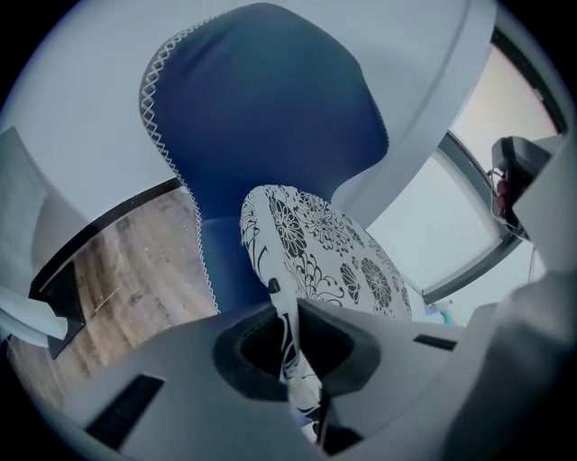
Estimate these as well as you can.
How far do you reckon the spot at [405, 222] is from the spot at [398, 154]? I need it in centimetres. Format: JSON Answer: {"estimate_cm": 26.3}
How far do you reckon the spot at [409, 166] is from the spot at [187, 214]? I need it in centimetres. Format: JSON Answer: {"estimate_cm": 116.5}
How far do you reckon the spot at [389, 236] is from the spot at [283, 203]? I need it in centimetres. Format: JSON Answer: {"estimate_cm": 53.2}
What's the z-distance of the spot at [283, 203] from the camera? I need it in centimetres. Format: JSON Answer: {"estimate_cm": 19.9}
The spot at [409, 166] or the spot at [187, 214], which one's closer? Format: JSON Answer: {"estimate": "spot at [409, 166]"}
Find which of the spot at [398, 154] and the spot at [389, 236] lies farther from the camera. Format: JSON Answer: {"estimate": "spot at [389, 236]"}
In this photo, does the spot at [405, 222] lie less than 96cm from the point the shot was taken from? Format: JSON Answer: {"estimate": true}
